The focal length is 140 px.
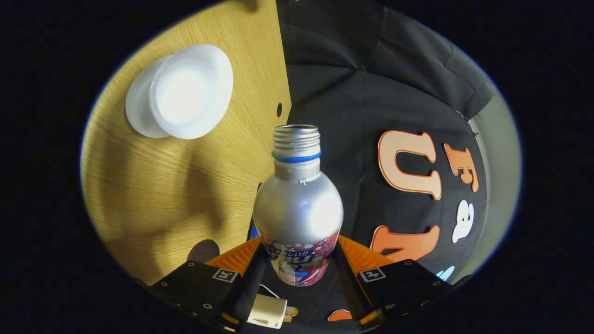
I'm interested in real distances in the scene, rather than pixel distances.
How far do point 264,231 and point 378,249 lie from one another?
467mm

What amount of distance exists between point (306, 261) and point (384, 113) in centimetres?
52.3

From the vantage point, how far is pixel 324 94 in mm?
428

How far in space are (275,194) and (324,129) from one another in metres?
0.476

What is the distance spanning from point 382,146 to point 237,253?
0.504m

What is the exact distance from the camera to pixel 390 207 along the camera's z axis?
1.248 feet

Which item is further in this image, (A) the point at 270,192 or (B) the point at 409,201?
(B) the point at 409,201

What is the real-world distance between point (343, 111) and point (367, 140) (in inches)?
5.81

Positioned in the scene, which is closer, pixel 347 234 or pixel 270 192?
pixel 270 192

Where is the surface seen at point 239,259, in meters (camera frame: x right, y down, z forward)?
(-0.046, 0.073, 0.085)

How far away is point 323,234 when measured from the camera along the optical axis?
8.3 cm

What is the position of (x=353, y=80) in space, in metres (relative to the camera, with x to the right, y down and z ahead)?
(0.207, -0.404, 0.348)

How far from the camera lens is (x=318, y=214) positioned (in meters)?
0.081

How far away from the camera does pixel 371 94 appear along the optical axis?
34.8 cm

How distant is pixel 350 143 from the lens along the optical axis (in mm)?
468

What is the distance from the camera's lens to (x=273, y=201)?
0.083m

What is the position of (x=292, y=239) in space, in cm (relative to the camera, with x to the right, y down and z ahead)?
(-0.3, 4.3, 8.0)

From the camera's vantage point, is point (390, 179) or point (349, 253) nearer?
point (349, 253)

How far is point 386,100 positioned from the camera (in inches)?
13.10

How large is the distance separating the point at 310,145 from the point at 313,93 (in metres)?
0.509

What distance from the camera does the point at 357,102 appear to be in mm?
392
